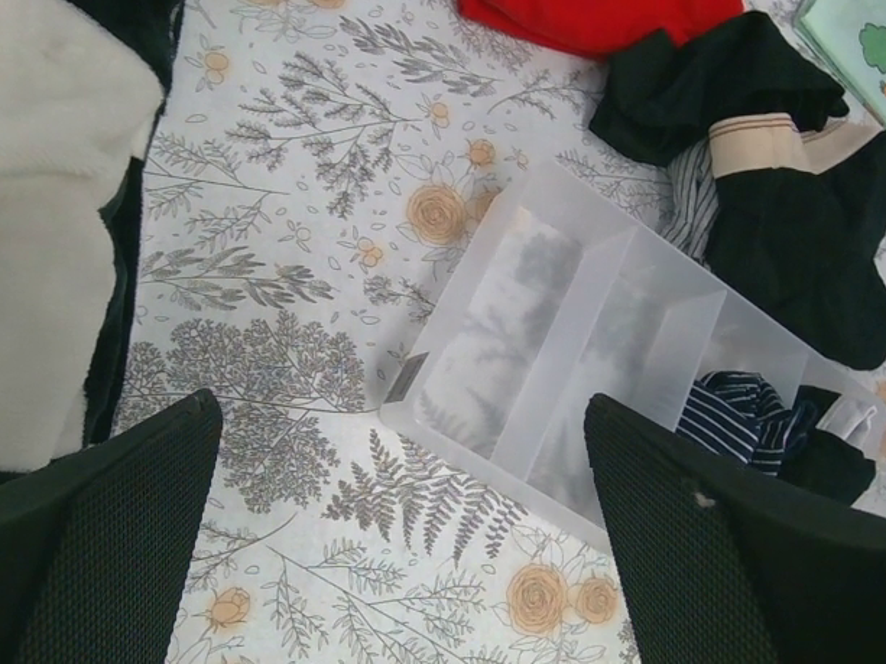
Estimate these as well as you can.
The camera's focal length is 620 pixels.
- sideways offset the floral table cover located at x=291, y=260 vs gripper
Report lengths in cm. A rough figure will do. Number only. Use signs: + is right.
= -7
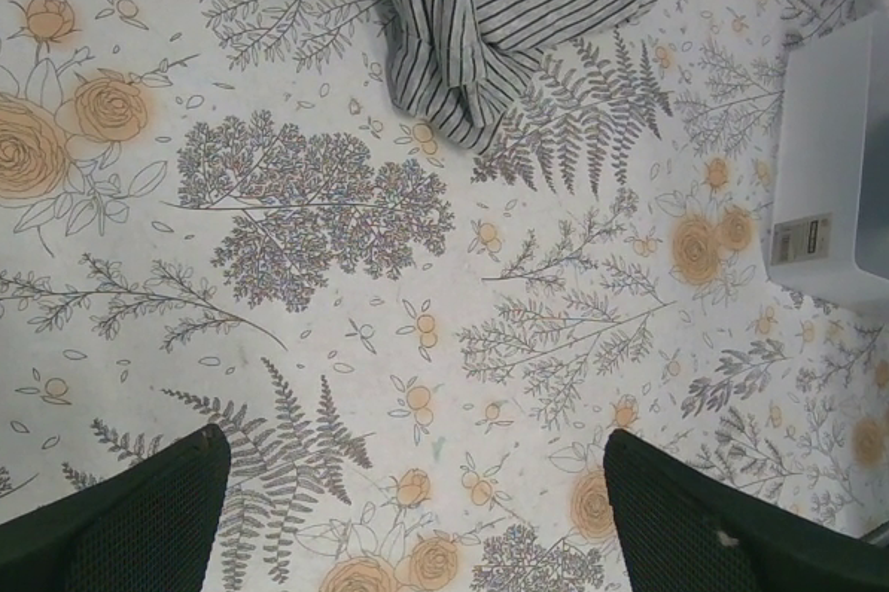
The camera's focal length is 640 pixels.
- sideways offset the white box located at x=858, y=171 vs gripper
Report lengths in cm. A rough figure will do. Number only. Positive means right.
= 26
